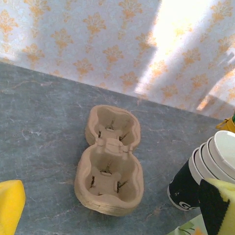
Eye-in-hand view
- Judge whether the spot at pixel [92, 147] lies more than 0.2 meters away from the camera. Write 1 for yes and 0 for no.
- 1
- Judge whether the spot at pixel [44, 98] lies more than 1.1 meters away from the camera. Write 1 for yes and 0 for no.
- 0
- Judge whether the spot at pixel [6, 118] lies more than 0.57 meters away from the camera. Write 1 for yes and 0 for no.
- 0
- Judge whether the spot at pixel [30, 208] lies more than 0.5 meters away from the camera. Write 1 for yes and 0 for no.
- 0
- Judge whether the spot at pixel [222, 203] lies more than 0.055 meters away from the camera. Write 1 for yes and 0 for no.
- 1
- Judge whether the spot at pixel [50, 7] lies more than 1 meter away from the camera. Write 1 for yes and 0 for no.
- 0
